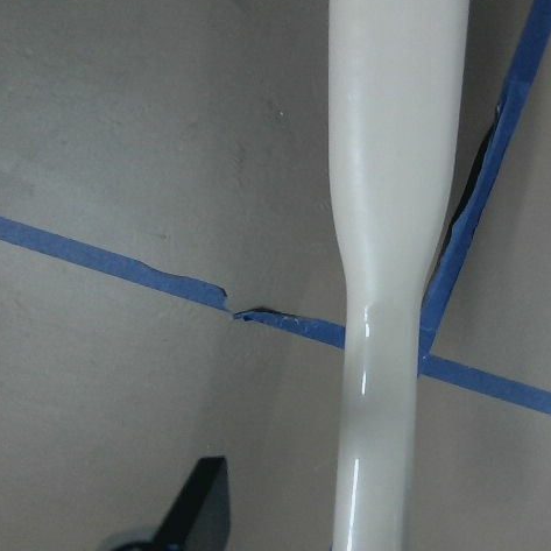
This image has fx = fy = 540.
Is it an upward or downward move in the gripper's image to point at the brush handle at pixel 397,43? Answer in a sentence.
Shift up.
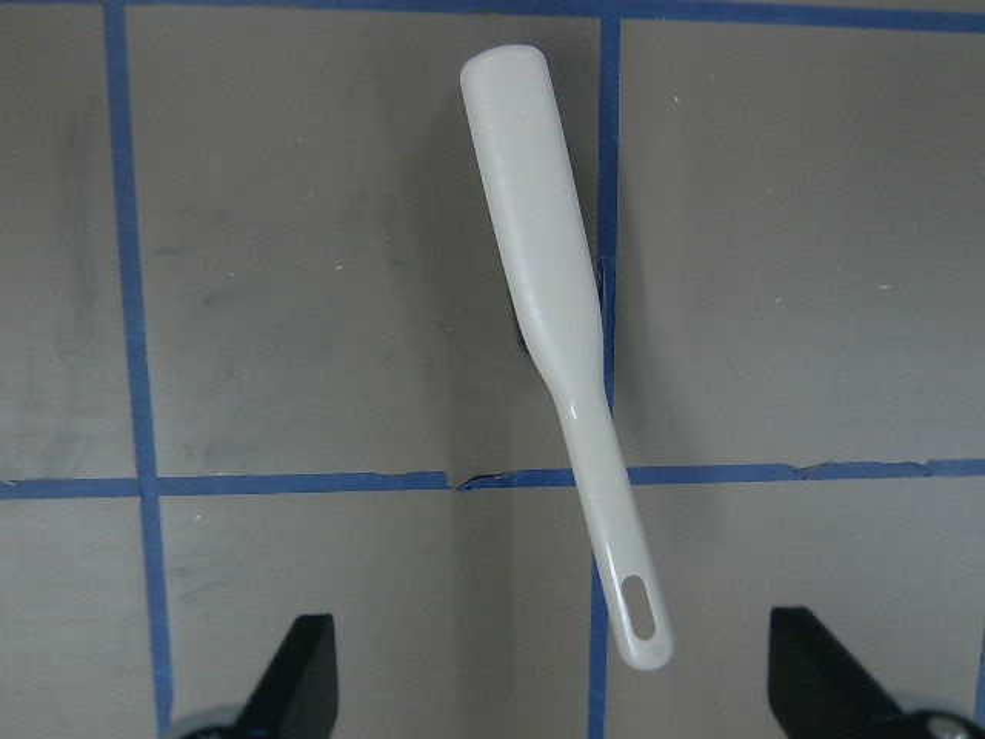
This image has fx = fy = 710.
Is it an upward or downward move in the gripper's image to point at the brush handle at pixel 514,122? Answer in a sentence.
Shift up.
